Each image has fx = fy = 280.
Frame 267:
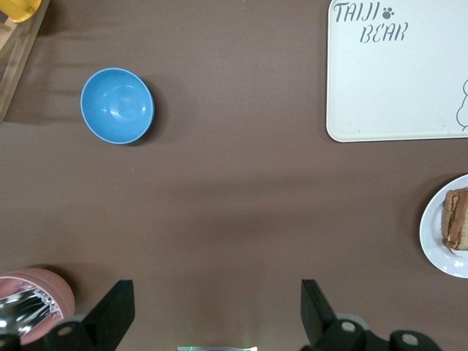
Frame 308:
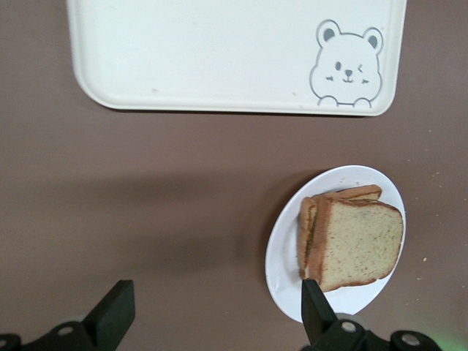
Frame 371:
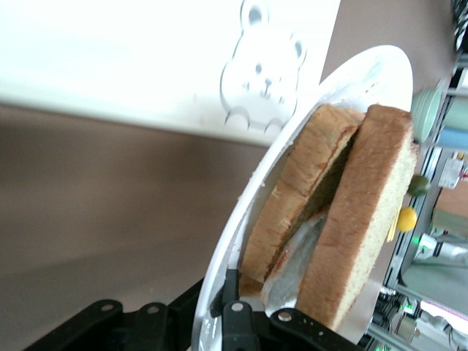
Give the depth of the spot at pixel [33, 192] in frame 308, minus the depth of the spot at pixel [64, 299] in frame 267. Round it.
-32 cm.

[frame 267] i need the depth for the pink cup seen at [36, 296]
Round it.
Roughly 62 cm.

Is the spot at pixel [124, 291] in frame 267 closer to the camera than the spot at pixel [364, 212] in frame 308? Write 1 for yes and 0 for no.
1

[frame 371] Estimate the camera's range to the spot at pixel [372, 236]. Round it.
Roughly 14 cm.

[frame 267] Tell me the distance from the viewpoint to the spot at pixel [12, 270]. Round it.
Roughly 66 cm.

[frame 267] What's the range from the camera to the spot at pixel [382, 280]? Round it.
Roughly 62 cm.

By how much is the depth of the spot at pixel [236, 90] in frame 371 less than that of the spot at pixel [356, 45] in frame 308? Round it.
13 cm.

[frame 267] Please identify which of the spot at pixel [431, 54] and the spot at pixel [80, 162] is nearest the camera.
The spot at pixel [431, 54].

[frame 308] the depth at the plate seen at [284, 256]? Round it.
Roughly 37 cm.

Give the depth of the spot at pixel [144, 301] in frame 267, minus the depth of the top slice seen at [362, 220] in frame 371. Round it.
53 cm.

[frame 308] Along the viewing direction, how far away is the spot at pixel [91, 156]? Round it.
Roughly 28 cm.

